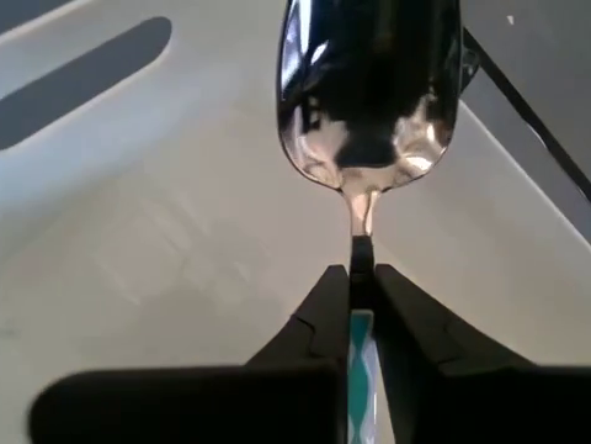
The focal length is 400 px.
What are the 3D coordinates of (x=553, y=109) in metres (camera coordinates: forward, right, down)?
(1.636, 1.098, -0.479)

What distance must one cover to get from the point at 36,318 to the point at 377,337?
11.7 centimetres

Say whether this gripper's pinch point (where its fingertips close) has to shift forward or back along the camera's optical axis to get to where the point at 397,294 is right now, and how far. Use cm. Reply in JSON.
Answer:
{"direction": "back", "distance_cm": 2.3}

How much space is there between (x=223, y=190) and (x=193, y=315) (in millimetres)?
49

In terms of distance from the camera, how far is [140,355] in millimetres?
144

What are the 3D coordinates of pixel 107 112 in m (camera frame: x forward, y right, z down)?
(0.162, -0.074, -0.043)

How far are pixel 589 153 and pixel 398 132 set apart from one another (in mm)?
1998

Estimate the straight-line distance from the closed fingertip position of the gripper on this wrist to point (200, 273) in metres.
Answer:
0.069

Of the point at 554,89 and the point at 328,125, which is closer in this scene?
the point at 328,125

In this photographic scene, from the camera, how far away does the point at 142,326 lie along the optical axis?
0.145m

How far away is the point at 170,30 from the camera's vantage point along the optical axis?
178 mm

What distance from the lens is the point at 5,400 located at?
132 mm

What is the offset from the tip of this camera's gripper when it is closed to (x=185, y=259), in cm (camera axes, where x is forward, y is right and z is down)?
(4.5, -5.8, -0.5)

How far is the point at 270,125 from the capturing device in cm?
18.0

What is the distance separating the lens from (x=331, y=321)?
73 millimetres

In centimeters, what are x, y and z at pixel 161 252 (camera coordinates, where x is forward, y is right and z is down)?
(15.2, -4.9, 1.1)

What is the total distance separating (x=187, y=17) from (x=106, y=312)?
13.0 centimetres

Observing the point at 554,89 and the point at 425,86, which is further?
the point at 554,89

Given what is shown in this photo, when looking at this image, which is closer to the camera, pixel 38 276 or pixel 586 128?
pixel 38 276

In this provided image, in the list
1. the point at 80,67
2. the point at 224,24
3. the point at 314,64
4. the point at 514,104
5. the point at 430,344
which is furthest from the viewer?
the point at 514,104

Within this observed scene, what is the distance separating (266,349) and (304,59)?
0.064m

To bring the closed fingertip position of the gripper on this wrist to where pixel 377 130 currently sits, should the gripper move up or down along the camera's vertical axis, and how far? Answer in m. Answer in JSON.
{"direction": "up", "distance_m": 0.041}

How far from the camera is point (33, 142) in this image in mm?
152

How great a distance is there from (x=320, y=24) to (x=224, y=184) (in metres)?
0.088

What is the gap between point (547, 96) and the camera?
5.375 ft

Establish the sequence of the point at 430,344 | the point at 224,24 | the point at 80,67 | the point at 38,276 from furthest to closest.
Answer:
the point at 224,24
the point at 80,67
the point at 38,276
the point at 430,344

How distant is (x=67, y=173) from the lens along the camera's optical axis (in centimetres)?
15.2
